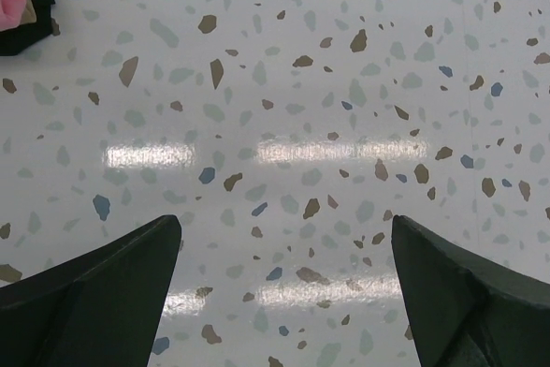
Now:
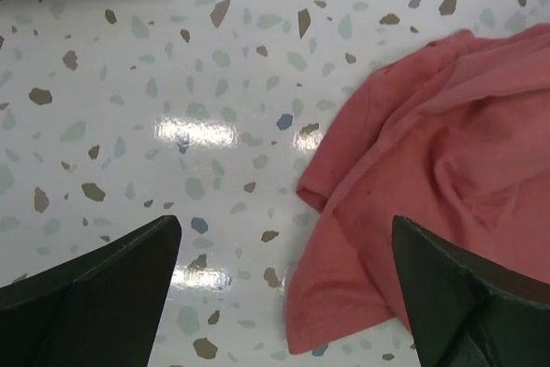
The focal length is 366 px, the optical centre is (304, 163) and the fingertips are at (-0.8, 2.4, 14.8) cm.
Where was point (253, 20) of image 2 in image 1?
[165, 75]
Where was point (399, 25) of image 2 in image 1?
[313, 66]
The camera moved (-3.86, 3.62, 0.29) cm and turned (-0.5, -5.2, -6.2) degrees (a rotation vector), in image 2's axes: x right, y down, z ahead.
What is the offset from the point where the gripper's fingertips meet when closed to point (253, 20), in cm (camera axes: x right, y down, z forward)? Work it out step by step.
Match in image 1: (165, 75)
Lens distortion: small
Corrected for the turn = (165, 75) rotated by (0.5, 5.2, 6.2) degrees = (212, 62)
Parallax in y = 62 − 20 = 42 px
Pixels from centre = 62 − 163 = -101 px
Depth = (focal length × move down − pixels from centre × move ahead) ÷ parallax = (366 × 3.62 − (-101) × 0.29) ÷ 42 = (1324.92 − (-29.29)) ÷ 42 = 1354.21 ÷ 42 = 32.2 cm
Right of the camera = (x − centre x) × depth ÷ focal length = (253 − 304) × 32.2 ÷ 366 = -4.5 cm
Down from the camera = (y − centre y) × depth ÷ focal length = (20 − 163) × 32.2 ÷ 366 = -12.6 cm
From the fingertips = (right, down, depth) − fingertips = (-4.5, -12.6, 32.2) − (-0.8, 2.4, 14.8) = (-3.7, -15.0, 17.4) cm
If I closed now, would that point be between the fingertips? no
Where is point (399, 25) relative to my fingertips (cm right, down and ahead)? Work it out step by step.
Match in image 1: (313, 66)
Lens distortion: small
Corrected for the turn = (313, 66) rotated by (0.5, 5.2, 6.2) degrees = (357, 65)
Parallax in x = 357 − 399 = -42 px
Pixels from centre = 357 − 304 = 53 px
Depth = (focal length × move right − pixels from centre × move ahead) ÷ parallax = (366 × (-3.86) − 53 × 0.29) ÷ (-42) = (-1412.76 − 15.37) ÷ (-42) = -1428.13 ÷ (-42) = 34.0 cm
Right of the camera = (x − centre x) × depth ÷ focal length = (399 − 304) × 34.0 ÷ 366 = 8.8 cm
Down from the camera = (y − centre y) × depth ÷ focal length = (25 − 163) × 34.0 ÷ 366 = -12.8 cm
From the fingertips = (right, down, depth) − fingertips = (8.8, -12.8, 34.0) − (-0.8, 2.4, 14.8) = (9.6, -15.2, 19.2) cm
If I closed now, would that point be between the fingertips? no
